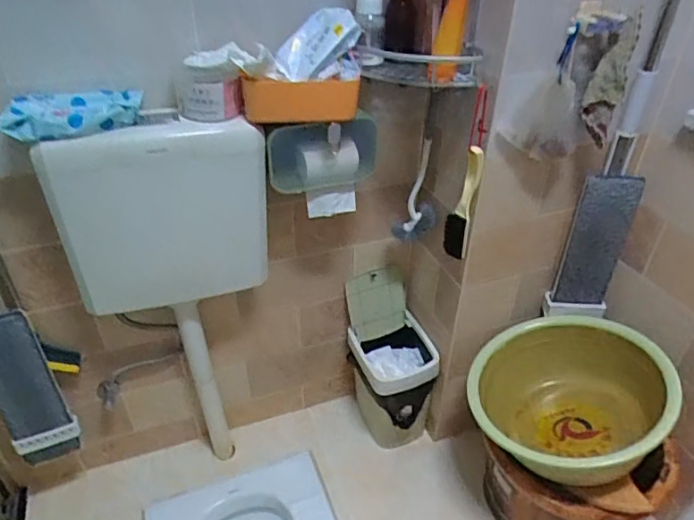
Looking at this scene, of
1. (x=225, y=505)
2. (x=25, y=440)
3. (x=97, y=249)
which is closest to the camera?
(x=97, y=249)

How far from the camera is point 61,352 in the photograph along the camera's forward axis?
3.725 feet

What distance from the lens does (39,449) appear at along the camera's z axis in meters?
1.15

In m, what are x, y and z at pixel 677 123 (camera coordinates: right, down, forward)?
(0.666, -0.275, 1.064)

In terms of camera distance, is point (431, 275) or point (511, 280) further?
point (431, 275)

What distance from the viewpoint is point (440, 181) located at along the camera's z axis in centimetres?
109.3

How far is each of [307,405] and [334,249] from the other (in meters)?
0.55

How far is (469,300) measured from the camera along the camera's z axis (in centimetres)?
120.4

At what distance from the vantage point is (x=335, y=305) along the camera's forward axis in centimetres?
134.7

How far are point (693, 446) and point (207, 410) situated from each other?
1.16 meters

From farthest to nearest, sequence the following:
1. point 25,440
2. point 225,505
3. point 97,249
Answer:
point 225,505 > point 25,440 > point 97,249

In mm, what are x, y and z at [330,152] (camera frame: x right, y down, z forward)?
(-30, -194, 938)

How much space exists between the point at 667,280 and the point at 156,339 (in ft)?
3.80

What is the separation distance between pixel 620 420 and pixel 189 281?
953mm

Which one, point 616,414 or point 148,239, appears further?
point 616,414

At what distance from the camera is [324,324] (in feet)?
4.51

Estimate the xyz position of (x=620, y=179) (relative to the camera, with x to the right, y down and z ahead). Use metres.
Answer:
(0.571, -0.169, 1.100)

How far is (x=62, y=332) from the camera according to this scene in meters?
1.11

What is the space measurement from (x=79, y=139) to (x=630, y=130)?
39.72 inches

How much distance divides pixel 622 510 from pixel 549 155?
2.288 ft

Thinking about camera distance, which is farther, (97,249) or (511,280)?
(511,280)

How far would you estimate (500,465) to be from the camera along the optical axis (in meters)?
1.09

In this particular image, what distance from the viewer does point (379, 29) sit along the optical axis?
3.010 feet
